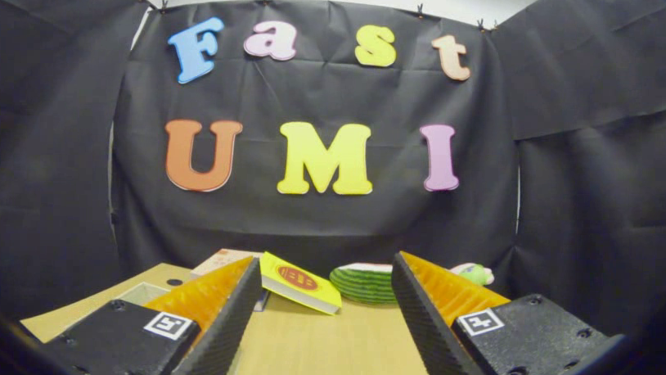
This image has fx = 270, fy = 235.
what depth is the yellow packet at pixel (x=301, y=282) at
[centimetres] 68.0 centimetres.
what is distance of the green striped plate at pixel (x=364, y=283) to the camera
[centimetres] 70.6 centimetres.
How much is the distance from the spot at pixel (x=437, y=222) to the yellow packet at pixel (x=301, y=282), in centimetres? 63.7 centimetres.
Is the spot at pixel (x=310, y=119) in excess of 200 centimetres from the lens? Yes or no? No.
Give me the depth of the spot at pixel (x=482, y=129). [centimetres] 104.5 centimetres.
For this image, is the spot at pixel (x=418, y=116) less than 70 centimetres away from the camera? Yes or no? No.
